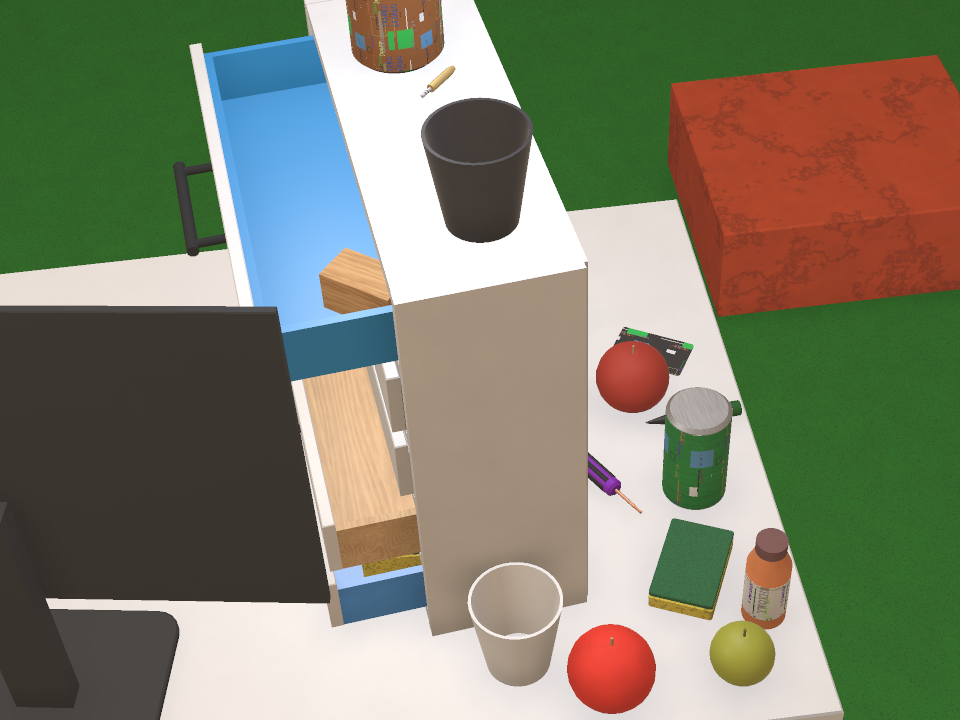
The bottle at pixel <767, 580> lies at a distance from the sponge at pixel <691, 569> of about ten centimetres.
From the screwdriver at pixel <605, 480> to the cup at pixel <516, 613> it is twenty centimetres.
The point at <252, 465> lies at a distance from the point at <727, 328> of about one hundred eighty-four centimetres.
Relative to the camera, the bottle at pixel <767, 580> sits at a depth of one hundred forty-nine centimetres.
